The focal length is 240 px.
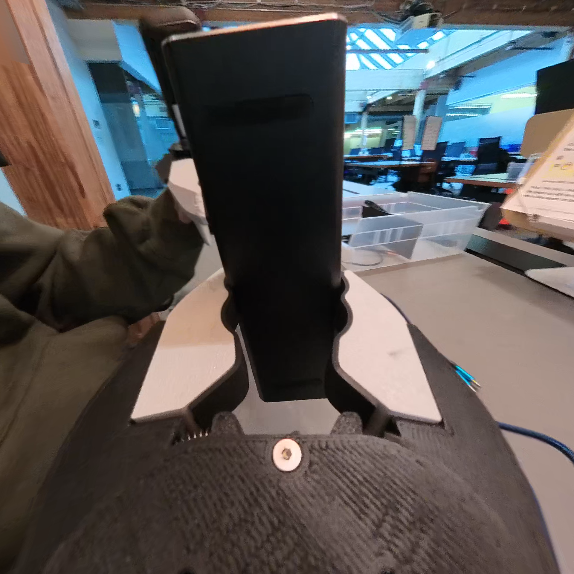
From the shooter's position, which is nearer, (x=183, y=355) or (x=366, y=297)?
(x=183, y=355)

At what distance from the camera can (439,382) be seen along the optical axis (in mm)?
69

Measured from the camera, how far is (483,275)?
421 mm

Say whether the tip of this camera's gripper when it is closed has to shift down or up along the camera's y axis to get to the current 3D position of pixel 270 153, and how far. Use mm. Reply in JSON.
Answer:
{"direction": "up", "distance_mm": 34}

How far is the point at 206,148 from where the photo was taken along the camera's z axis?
75 mm

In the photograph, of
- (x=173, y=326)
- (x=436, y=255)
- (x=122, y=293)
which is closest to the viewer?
(x=173, y=326)

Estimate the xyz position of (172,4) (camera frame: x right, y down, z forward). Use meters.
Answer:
(-1.772, -4.383, 3.742)

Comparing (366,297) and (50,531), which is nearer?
(50,531)

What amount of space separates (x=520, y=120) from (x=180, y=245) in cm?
694.7

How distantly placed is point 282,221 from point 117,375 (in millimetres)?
71

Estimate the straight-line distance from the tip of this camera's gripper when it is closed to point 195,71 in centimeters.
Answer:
9.7

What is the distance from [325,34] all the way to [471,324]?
1.141 feet

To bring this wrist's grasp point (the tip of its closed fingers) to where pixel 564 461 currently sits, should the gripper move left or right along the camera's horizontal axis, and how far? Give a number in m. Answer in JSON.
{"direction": "right", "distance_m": 0.194}

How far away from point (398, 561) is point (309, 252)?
0.267 feet

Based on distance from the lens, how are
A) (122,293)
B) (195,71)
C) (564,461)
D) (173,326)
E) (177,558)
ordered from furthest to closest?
(122,293), (564,461), (173,326), (195,71), (177,558)

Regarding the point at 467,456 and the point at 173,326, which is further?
the point at 173,326

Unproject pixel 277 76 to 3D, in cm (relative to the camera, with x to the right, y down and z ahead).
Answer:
(-0.3, -5.7, 6.6)

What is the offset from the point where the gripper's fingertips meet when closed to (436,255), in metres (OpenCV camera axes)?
(0.305, -0.056, 0.346)

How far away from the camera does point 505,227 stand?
2911 mm

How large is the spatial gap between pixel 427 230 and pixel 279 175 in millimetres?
457

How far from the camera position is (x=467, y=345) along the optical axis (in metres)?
0.273

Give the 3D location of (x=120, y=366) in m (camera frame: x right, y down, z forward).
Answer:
(-0.051, 0.024, 0.073)

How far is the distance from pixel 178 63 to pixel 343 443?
0.335 feet

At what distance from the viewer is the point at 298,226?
0.090 metres

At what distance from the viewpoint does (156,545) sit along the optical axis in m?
0.039

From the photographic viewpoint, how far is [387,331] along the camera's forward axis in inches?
3.40

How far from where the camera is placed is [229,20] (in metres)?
3.999
